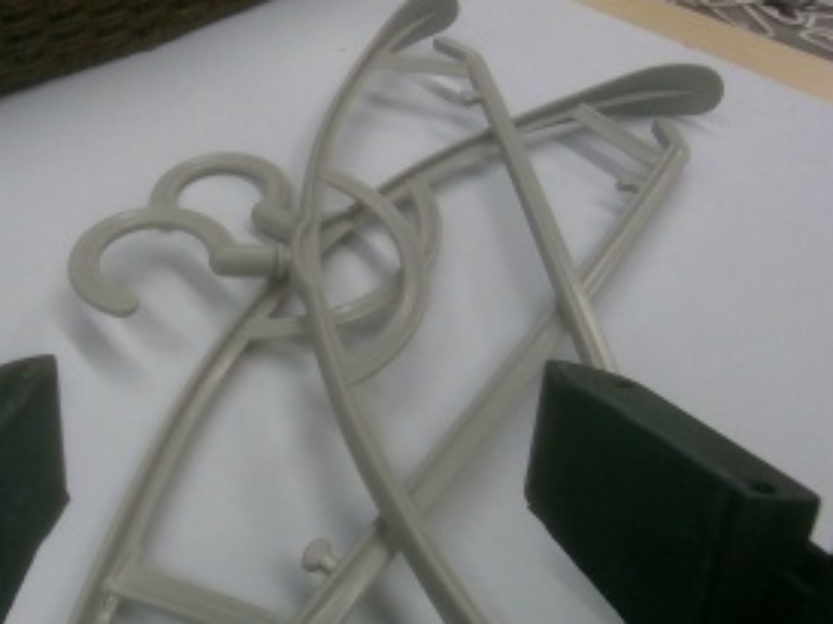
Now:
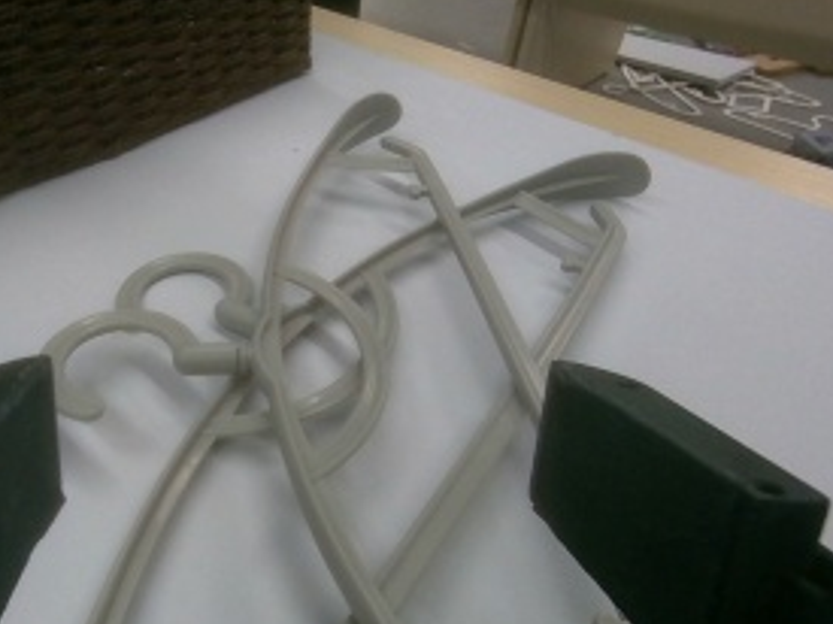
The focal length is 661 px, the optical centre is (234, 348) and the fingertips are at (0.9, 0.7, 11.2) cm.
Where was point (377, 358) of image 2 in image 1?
[417, 270]
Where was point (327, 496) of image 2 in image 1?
[360, 401]
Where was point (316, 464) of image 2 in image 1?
[351, 371]
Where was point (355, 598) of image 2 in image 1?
[385, 501]
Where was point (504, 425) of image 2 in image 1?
[544, 342]
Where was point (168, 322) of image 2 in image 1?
[204, 222]
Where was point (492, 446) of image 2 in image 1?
[531, 361]
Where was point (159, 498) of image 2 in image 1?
[189, 398]
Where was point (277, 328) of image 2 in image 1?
[315, 234]
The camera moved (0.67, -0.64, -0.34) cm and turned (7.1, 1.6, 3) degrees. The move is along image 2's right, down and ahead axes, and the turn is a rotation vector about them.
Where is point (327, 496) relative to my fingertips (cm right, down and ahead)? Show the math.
In image 1: (360, 401)
Lens distortion: small
Corrected for the turn = (360, 401) rotated by (-7.1, -1.6, -3) degrees = (348, 478)
Disparity in x = 348 - 327 = 21 px
Pixels from centre = 348 - 234 = 114 px
Depth = (focal length · move right - pixels from centre · move ahead) / disparity = (661 · 0.67 - 114 · (-0.34)) / 21 = (442.87 - (-38.76)) / 21 = 481.63 / 21 = 22.9 cm
Right of the camera = (x - centre x) · depth / focal length = (327 - 234) · 22.9 / 661 = 3.2 cm
Down from the camera = (y - centre y) · depth / focal length = (496 - 348) · 22.9 / 661 = 5.1 cm
From the fingertips = (right, down, depth) - fingertips = (3.2, 5.1, 22.9) - (0.9, 0.7, 11.2) = (2.3, 4.4, 11.7) cm
Between the fingers? no
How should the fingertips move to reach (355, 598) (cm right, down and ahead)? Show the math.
In image 1: (385, 501)
Lens distortion: small
Corrected for the turn = (385, 501) rotated by (-7.1, -1.6, -3) degrees = (381, 581)
Disparity in x = 381 - 355 = 26 px
Pixels from centre = 381 - 234 = 147 px
Depth = (focal length · move right - pixels from centre · move ahead) / disparity = (661 · 0.67 - 147 · (-0.34)) / 26 = (442.87 - (-49.98)) / 26 = 492.85 / 26 = 19.0 cm
Right of the camera = (x - centre x) · depth / focal length = (355 - 234) · 19.0 / 661 = 3.5 cm
Down from the camera = (y - centre y) · depth / focal length = (598 - 348) · 19.0 / 661 = 7.2 cm
From the fingertips = (right, down, depth) - fingertips = (3.5, 7.2, 19.0) - (0.9, 0.7, 11.2) = (2.6, 6.5, 7.8) cm
Between the fingers? no
